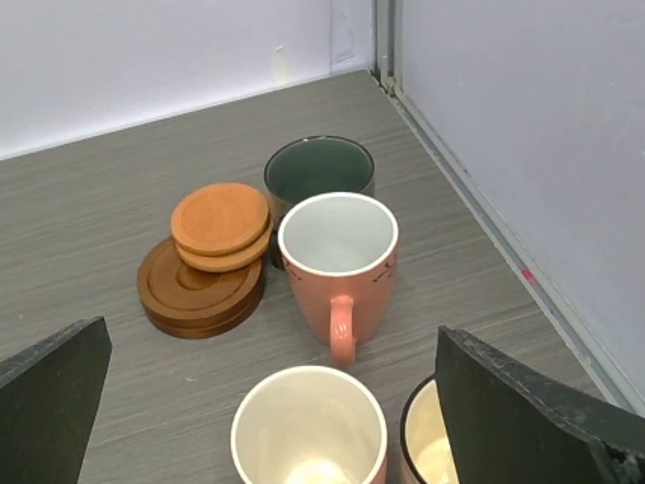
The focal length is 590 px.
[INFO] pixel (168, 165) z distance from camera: 0.65 m
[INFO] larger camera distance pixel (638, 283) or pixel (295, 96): Pixel (295, 96)
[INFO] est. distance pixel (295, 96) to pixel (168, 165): 0.19 m
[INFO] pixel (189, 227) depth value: 0.51 m
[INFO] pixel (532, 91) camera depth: 0.50 m
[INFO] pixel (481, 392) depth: 0.12 m
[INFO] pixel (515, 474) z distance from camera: 0.10 m
